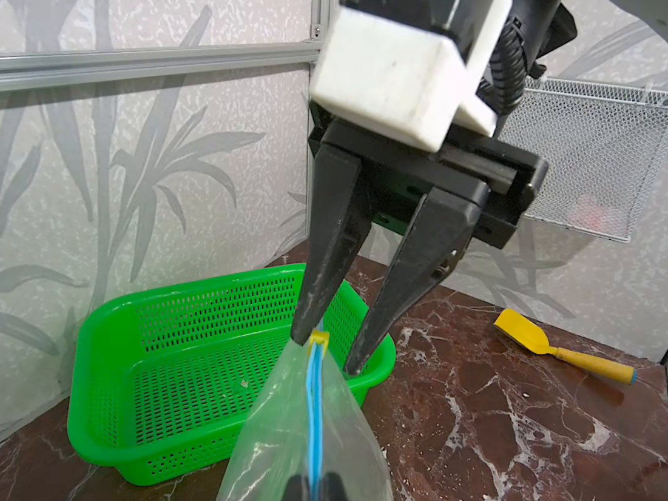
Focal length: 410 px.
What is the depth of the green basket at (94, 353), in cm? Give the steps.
Physical span ~ 24.9 cm
Edge pixels: (173, 286), (208, 465)
Span in the image = sqrt((208 - 173)**2 + (465 - 286)**2) = 182 px
Distance = focal length * physical span / span in the image = 410 * 24.9 / 182 = 56.1 cm
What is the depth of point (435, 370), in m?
0.633
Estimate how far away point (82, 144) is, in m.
0.525
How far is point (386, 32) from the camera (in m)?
0.094
